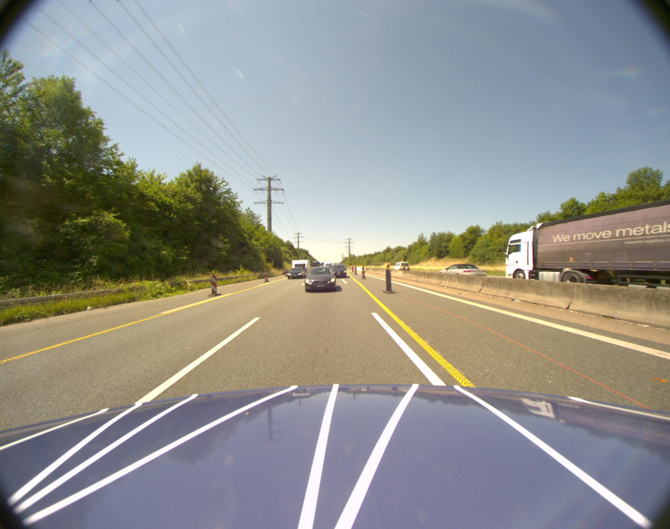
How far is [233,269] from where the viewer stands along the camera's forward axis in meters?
32.2

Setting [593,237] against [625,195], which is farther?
[625,195]

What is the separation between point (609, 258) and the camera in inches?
445

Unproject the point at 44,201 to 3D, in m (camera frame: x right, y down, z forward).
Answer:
(-19.75, -4.41, 15.91)

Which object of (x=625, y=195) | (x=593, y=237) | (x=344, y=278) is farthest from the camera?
(x=625, y=195)

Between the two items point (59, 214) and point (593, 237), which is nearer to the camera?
point (593, 237)

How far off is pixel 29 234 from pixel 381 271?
2996 cm

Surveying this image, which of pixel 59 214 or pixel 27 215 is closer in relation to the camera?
pixel 27 215

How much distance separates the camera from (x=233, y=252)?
3735 cm

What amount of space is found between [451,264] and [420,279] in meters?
41.8

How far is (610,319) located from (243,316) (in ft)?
33.2

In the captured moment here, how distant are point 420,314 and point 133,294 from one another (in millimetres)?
14550

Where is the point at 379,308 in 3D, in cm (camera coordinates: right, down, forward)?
(163, 153, 882)

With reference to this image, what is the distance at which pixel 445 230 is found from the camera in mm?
66052

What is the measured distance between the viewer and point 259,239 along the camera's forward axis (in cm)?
4946

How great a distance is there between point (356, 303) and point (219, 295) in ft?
31.7

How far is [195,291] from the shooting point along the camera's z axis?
17.2 meters

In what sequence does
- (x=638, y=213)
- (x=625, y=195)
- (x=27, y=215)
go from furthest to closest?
(x=625, y=195)
(x=27, y=215)
(x=638, y=213)

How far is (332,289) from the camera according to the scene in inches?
521

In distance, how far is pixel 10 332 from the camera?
723cm

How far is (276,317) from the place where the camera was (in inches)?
303

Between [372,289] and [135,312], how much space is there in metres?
11.9

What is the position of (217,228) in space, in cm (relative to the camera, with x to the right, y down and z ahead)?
(-1811, -578, 3579)
